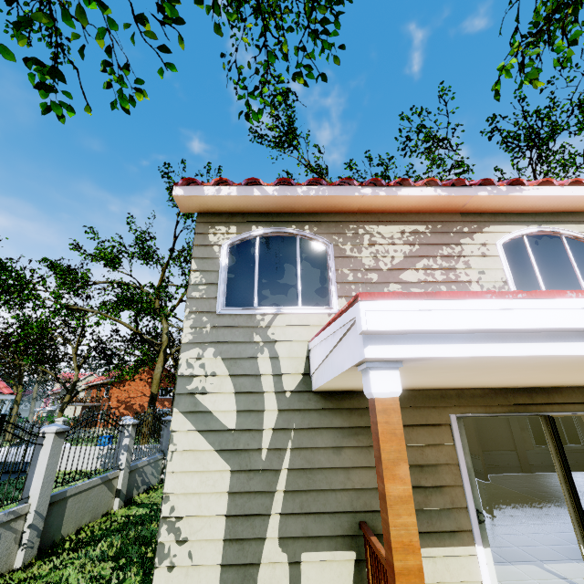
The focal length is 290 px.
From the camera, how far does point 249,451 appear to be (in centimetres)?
405

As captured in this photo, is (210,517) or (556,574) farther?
(556,574)

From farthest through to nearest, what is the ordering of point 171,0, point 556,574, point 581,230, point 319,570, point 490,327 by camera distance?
point 581,230
point 556,574
point 319,570
point 171,0
point 490,327

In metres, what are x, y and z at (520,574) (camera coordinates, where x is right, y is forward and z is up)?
(3.25, 4.16, -4.02)

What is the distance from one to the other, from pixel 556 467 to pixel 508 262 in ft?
10.7

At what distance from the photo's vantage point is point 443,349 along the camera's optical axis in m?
1.51

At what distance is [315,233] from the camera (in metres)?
5.39

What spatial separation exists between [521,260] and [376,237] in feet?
8.75

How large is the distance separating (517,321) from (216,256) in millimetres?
4484

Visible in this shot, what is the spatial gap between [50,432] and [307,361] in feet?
19.0

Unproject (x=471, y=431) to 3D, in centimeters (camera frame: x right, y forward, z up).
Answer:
(607, 989, -471)

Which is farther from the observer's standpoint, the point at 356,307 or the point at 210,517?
the point at 210,517

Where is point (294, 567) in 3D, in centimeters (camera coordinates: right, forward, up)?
(3, 360, -339)

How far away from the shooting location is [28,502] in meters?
5.64

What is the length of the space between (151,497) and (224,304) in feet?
27.5

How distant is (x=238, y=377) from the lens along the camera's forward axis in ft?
14.5

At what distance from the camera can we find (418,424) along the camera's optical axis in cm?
421

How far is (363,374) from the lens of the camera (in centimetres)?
170

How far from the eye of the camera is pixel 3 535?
5.09m

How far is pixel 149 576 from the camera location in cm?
499

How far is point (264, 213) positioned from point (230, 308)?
196 cm

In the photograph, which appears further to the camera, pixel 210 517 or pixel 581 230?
pixel 581 230

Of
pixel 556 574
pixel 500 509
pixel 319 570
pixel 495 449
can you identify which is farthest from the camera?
pixel 495 449
